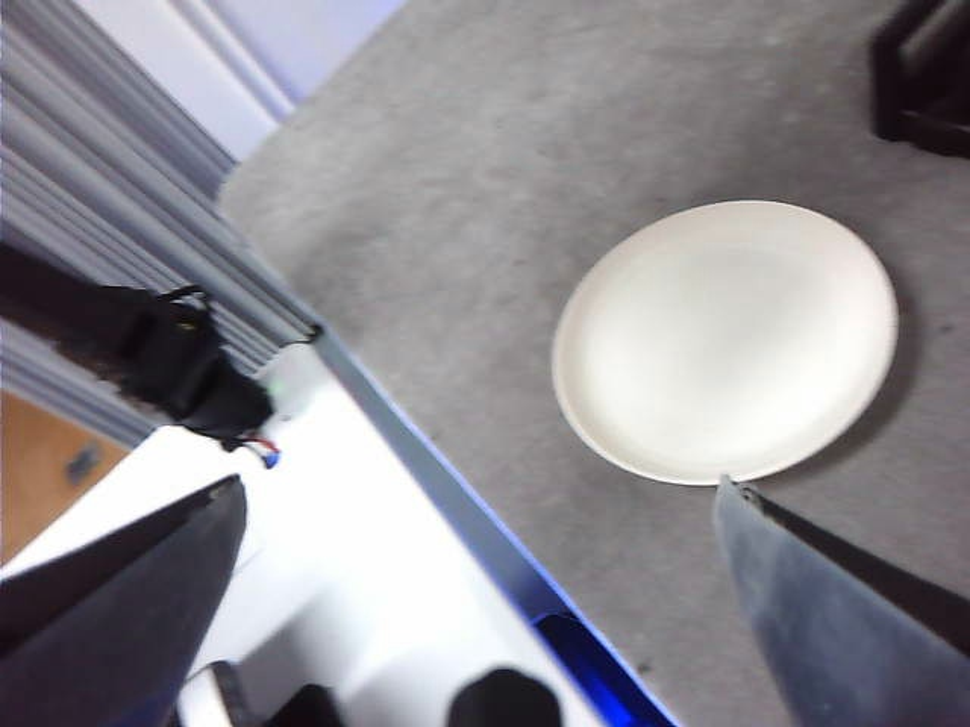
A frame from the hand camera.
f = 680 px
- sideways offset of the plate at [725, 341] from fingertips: right 14.7 cm
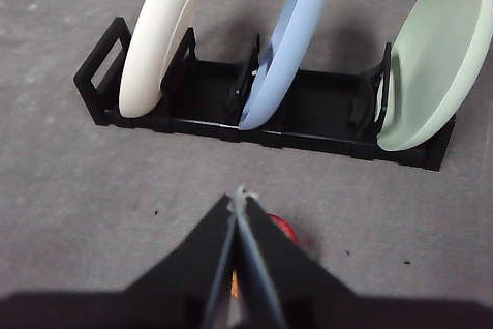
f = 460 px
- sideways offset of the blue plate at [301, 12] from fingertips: right 5.2 cm
